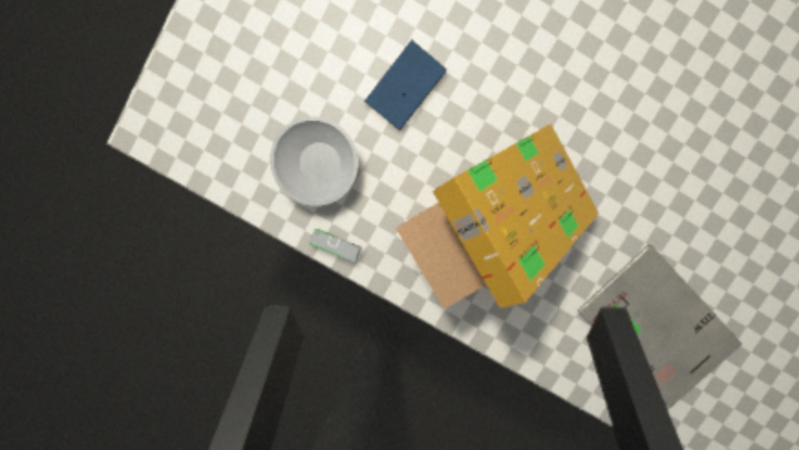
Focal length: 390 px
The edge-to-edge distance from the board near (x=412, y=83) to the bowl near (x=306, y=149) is 4.4 cm.
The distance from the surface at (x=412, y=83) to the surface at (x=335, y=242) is 20.0 cm.
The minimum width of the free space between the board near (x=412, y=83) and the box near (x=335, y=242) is 14.2 cm.
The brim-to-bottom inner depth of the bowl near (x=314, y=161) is 2.4 cm.
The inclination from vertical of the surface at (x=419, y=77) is 90 degrees.
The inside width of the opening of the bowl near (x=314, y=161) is 8.8 cm.
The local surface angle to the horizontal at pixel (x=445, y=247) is 0 degrees.
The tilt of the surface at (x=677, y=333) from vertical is 90 degrees.
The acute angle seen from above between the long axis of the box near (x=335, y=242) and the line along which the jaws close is 23 degrees.
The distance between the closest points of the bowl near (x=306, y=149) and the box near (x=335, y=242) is 3.0 cm.
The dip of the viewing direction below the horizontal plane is 84 degrees.
